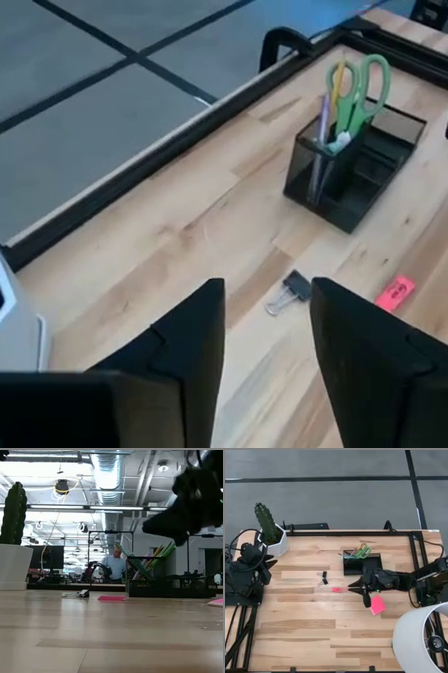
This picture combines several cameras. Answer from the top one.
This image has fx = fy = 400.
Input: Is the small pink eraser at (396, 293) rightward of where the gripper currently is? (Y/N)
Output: Y.
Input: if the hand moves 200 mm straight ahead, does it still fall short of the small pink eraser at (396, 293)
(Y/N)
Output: Y.
